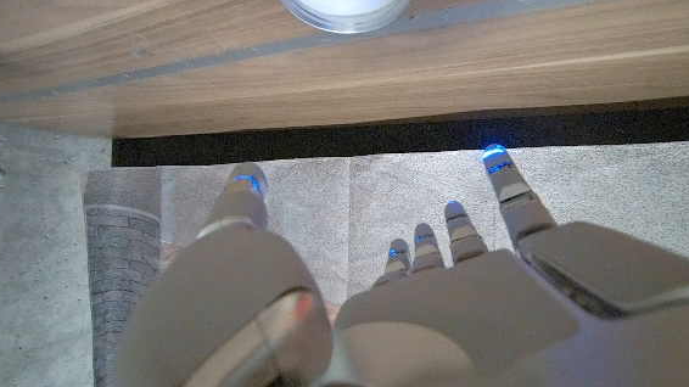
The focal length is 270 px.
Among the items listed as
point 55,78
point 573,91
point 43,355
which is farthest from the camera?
point 43,355

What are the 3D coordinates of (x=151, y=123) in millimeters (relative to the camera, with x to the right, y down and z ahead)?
(-399, -132, 575)

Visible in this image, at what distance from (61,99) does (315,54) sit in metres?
0.465

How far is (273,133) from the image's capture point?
57.0 centimetres

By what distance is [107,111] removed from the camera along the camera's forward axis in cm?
50.9

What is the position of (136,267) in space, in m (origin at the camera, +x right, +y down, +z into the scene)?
(-0.503, 0.165, 0.664)

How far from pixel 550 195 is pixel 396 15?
0.990 ft

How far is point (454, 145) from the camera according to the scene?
0.435 m

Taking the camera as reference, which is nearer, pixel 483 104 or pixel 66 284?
pixel 483 104

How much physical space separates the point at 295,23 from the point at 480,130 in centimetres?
32.8

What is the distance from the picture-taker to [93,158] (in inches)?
31.00

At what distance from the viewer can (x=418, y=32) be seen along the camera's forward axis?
22.6 centimetres

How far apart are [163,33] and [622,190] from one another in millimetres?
522

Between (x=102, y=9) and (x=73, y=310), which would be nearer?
(x=102, y=9)

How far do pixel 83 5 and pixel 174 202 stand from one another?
0.459 metres

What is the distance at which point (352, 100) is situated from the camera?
0.387 metres

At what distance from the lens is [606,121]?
368mm

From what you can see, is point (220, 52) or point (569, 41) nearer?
point (569, 41)

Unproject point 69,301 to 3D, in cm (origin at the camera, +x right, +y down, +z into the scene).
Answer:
(-73.9, 26.8, 74.1)

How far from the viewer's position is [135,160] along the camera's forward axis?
2.424 feet

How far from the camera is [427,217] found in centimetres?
40.7

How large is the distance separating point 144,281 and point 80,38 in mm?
558

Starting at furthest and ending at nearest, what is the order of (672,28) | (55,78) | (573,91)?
(55,78) > (573,91) > (672,28)
